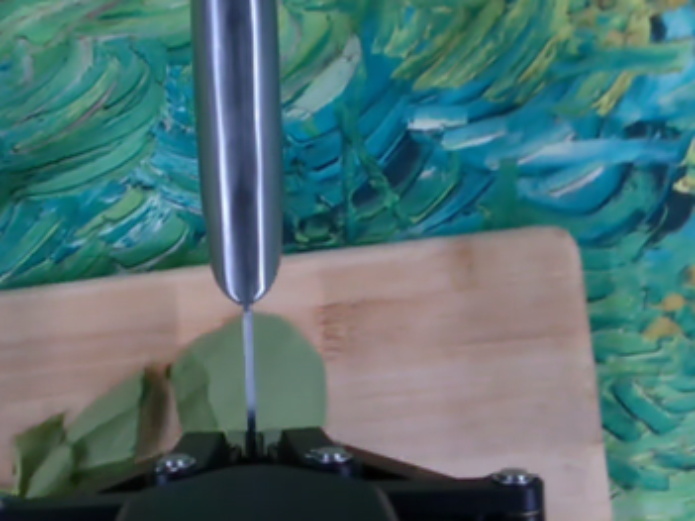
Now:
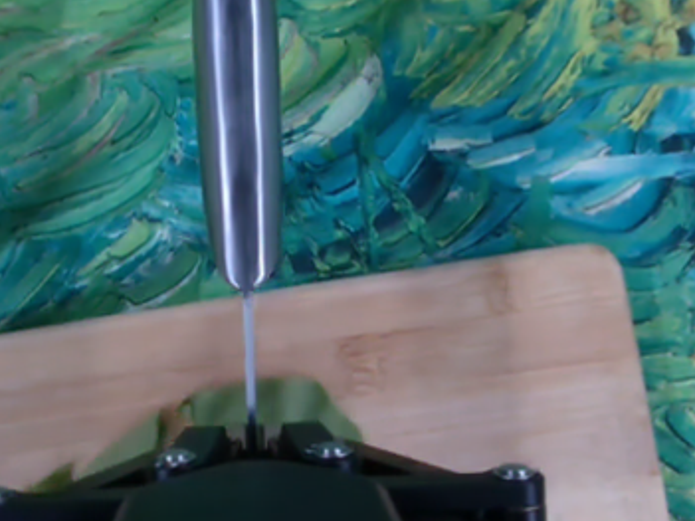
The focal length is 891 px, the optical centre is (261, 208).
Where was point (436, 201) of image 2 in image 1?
[410, 179]
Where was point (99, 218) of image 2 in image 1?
[94, 181]
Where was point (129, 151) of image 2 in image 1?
[122, 120]
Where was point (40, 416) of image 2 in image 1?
[34, 367]
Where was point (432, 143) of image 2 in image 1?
[411, 123]
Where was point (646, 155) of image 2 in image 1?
[609, 140]
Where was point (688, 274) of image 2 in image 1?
[644, 255]
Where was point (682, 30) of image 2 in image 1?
[654, 18]
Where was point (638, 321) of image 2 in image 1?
[593, 299]
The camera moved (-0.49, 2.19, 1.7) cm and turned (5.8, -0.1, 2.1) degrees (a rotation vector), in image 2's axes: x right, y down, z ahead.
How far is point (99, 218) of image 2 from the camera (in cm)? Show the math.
In image 1: (94, 181)
Lens distortion: small
With the camera's turn undone = (94, 181) rotated by (-5.8, 0.1, -2.1) degrees = (96, 277)
Disparity in y = 277 - 218 = 59 px
Pixels from centre = 277 - 208 = 69 px
Depth = (focal length × move down - pixels from centre × move ahead) / disparity = (891 × 2.19 - 69 × 1.7) / 59 = (1951.29 - 117.3) / 59 = 1833.99 / 59 = 31.1 cm
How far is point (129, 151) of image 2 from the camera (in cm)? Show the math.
In image 1: (122, 120)
Lens distortion: small
With the camera's turn undone = (122, 120) rotated by (-5.8, 0.1, -2.1) degrees = (123, 216)
Disparity in y = 216 - 151 = 65 px
Pixels from centre = 216 - 208 = 8 px
Depth = (focal length × move down - pixels from centre × move ahead) / disparity = (891 × 2.19 - 8 × 1.7) / 65 = (1951.29 - 13.6) / 65 = 1937.69 / 65 = 29.8 cm
